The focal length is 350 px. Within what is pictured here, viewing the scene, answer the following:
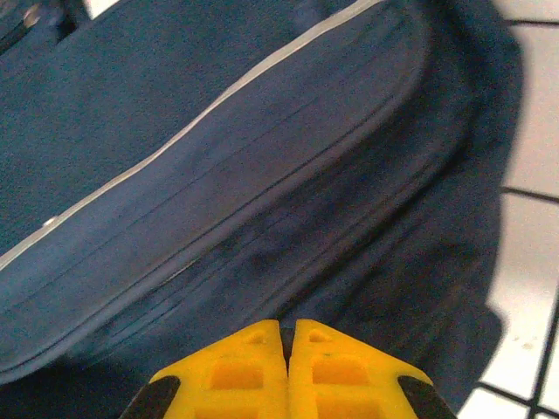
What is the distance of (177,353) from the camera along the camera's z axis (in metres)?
0.18

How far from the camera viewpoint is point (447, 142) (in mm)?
183

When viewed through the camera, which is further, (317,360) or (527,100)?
(527,100)

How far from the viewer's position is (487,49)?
0.636 feet

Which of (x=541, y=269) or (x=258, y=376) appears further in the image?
(x=541, y=269)

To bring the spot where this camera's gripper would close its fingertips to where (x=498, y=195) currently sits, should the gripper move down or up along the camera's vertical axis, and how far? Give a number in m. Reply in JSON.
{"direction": "up", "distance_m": 0.044}

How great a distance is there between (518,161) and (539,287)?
0.218ft

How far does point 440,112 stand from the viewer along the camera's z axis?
18.2cm

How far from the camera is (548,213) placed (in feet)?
0.58

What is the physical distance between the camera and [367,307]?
0.576 ft

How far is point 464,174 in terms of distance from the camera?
0.19 metres

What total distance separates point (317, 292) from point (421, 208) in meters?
0.07

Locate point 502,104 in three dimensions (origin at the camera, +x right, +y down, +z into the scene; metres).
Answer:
(0.125, -0.061, 0.191)

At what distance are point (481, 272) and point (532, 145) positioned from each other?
0.07 m

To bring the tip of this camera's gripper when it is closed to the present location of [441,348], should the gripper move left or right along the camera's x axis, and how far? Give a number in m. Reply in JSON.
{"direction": "right", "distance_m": 0.078}

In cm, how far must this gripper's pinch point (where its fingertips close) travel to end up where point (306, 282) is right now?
7.8

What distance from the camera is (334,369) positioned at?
71mm

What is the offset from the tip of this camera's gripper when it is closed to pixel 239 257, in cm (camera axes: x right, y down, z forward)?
(-2.2, -1.2, 8.1)

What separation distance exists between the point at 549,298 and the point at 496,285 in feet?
0.08

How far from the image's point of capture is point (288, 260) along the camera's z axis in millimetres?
172

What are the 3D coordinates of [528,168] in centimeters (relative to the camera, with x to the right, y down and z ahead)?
(13.3, -2.4, 18.2)

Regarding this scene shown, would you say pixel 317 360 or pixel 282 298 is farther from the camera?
pixel 282 298

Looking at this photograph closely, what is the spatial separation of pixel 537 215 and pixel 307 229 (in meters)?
0.12

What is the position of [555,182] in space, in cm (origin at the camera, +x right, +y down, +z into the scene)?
(14.3, -1.6, 17.7)
